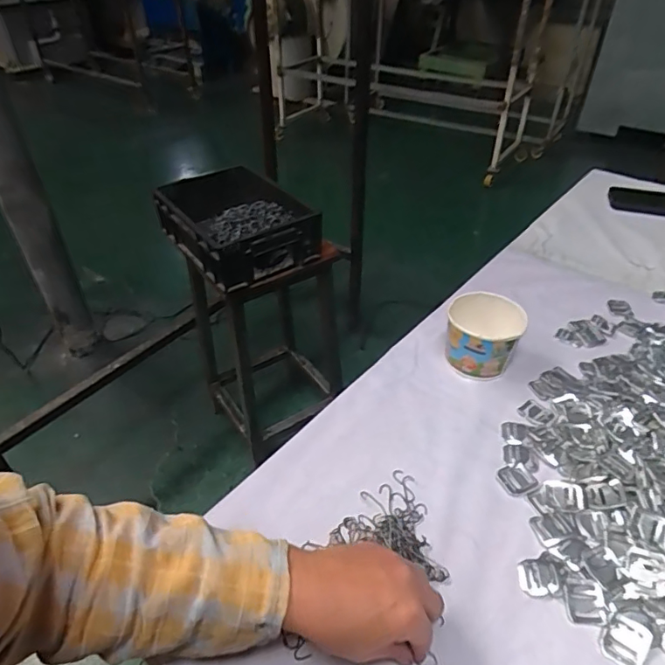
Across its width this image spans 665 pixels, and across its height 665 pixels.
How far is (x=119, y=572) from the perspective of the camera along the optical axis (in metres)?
0.319

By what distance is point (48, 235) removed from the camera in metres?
1.520

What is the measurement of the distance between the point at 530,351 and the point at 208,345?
125.3cm

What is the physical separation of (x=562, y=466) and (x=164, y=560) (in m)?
0.396

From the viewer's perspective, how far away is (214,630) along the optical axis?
13.19 inches

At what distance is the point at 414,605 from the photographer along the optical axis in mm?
337

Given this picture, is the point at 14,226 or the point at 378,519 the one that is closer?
the point at 378,519

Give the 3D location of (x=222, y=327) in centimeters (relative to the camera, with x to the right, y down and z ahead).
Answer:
(-41.8, -2.0, 192.2)

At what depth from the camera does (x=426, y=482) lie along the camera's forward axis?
1.678 feet

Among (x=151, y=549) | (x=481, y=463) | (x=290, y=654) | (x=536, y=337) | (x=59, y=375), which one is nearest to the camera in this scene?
(x=151, y=549)

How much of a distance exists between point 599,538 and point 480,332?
0.766ft

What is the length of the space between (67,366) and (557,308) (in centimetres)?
165.8

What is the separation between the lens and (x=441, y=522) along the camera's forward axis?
0.479 meters

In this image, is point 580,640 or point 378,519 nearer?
point 580,640

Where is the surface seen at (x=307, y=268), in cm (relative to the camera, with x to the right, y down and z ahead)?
(-5.6, -14.1, 111.7)

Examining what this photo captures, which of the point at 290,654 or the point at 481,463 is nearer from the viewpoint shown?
the point at 290,654

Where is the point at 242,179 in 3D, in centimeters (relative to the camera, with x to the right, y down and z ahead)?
(-21.7, -36.9, 121.8)

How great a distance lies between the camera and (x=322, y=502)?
1.612ft

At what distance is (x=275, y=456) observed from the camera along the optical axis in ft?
1.771

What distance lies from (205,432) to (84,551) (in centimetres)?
126.5

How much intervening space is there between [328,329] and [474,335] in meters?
1.306

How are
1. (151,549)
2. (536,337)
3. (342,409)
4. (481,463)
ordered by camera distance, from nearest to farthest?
1. (151,549)
2. (481,463)
3. (342,409)
4. (536,337)

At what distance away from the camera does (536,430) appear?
1.835 ft
